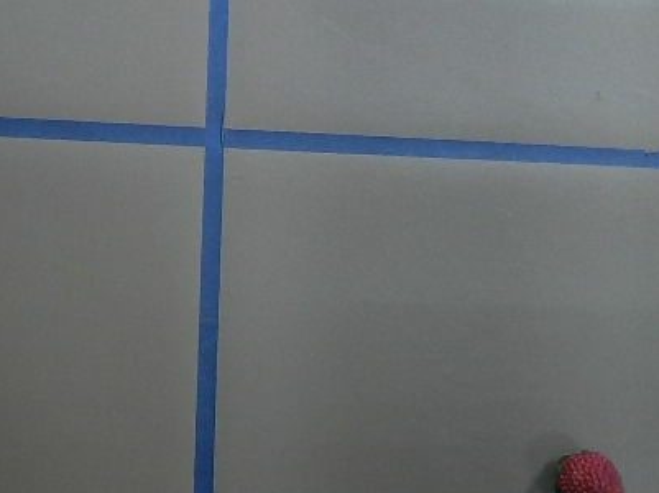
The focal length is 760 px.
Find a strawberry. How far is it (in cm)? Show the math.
Location: (589, 479)
Edges: (558, 489), (619, 474)
Span in the image = √((619 - 558)² + (489 - 474)²) = 63 px
True span ≈ 3.0 cm
Distance = focal length · true span / span in the image = 760 · 3.0 / 63 = 36.2 cm
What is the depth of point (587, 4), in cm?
40.9
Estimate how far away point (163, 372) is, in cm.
38.7
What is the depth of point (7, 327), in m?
0.380
